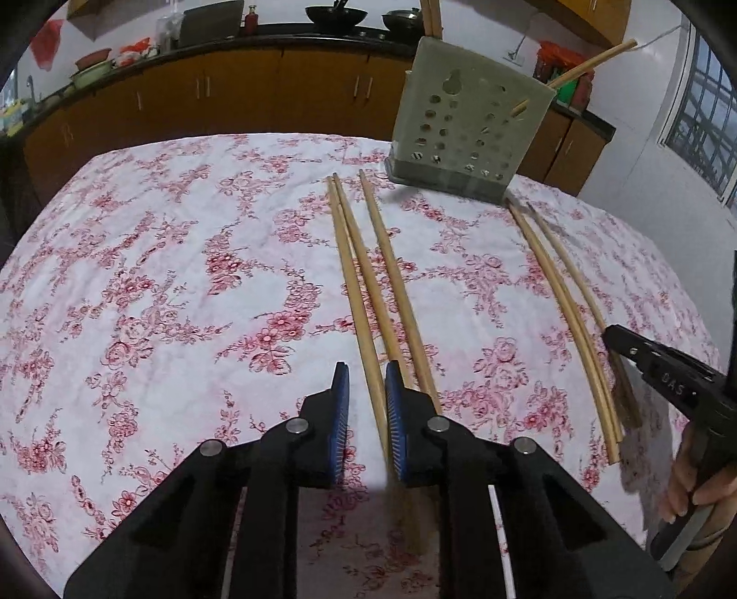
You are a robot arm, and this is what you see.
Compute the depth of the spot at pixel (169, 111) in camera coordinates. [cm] Estimated at 93.3 centimetres.
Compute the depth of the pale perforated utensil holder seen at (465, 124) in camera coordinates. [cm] Maybe 20.8 centimetres.
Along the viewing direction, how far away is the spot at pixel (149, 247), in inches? 6.2 inches.
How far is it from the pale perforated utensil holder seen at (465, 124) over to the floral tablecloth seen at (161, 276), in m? Straight line: 0.267 metres.
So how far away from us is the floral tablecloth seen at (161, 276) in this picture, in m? Close to 0.146 metres.
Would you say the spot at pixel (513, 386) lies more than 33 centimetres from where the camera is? no
